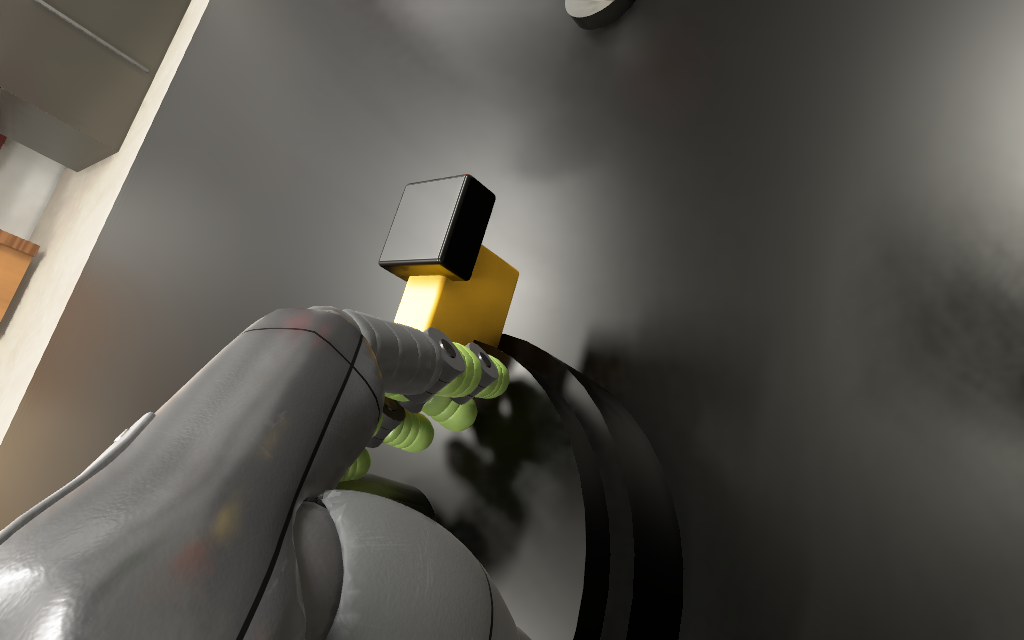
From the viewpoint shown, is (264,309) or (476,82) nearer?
(476,82)

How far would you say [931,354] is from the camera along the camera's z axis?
0.197m

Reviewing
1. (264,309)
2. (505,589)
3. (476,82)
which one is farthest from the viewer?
(264,309)

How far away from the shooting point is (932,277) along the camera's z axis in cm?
20.5

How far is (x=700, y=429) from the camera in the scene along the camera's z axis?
0.232 metres

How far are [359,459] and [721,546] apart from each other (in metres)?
0.120

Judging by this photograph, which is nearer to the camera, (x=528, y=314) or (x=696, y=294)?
(x=696, y=294)

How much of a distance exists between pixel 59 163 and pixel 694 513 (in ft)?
20.523

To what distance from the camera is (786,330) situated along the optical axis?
0.745ft

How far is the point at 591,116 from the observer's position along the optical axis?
1.086ft

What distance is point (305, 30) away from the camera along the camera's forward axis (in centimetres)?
62.8

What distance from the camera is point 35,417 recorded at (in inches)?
26.65

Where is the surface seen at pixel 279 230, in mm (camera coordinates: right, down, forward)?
(-175, -67, 497)

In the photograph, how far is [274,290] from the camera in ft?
1.528

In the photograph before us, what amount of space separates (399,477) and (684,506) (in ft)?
0.338

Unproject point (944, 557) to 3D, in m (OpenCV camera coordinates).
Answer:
(0.116, 0.063, 0.176)

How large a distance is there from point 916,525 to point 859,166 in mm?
123

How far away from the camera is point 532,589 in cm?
19.4

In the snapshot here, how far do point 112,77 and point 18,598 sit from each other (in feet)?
17.197

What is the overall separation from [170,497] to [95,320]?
0.713m

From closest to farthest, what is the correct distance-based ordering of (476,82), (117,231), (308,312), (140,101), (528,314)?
(308,312)
(528,314)
(476,82)
(117,231)
(140,101)

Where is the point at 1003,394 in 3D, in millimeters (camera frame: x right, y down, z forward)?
(136, 21, 182)

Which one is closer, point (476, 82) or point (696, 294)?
point (696, 294)
